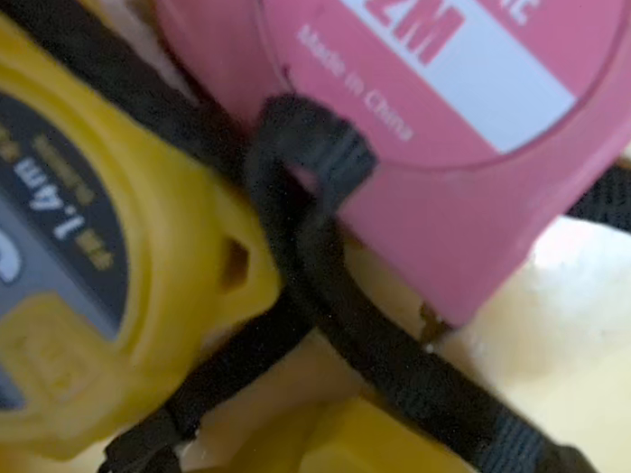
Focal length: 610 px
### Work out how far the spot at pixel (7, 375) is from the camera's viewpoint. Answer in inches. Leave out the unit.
3.1

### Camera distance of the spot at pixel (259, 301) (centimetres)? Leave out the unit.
8.2

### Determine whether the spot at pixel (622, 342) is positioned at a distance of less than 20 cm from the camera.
Yes.

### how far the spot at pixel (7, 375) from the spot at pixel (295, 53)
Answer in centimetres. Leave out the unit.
5.1

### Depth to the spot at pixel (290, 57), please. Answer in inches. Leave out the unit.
2.7

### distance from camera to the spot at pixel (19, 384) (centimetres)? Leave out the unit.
8.0

